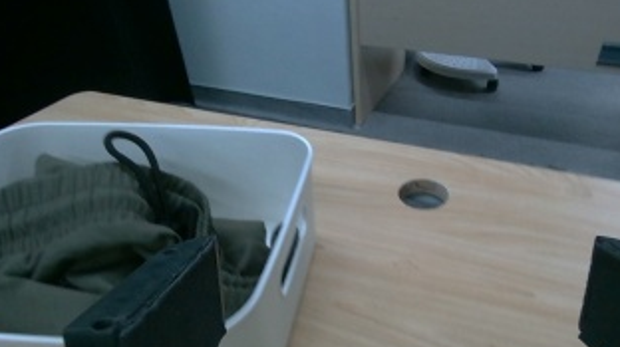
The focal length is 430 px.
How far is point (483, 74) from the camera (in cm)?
189.4
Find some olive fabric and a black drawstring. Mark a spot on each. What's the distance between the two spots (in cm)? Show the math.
Olive fabric: pixel (48, 236), depth ≈ 27.5 cm
Black drawstring: pixel (148, 177), depth ≈ 30.5 cm
Gap across the image ≈ 6.4 cm
Depth gap = 30.5 - 27.5 = 3.0 cm
Total distance = √(gap across the image² + depth gap²) = √(6.4² + 3.0²) = 7.1 cm
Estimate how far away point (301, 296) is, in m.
0.334
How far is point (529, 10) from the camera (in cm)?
127.5
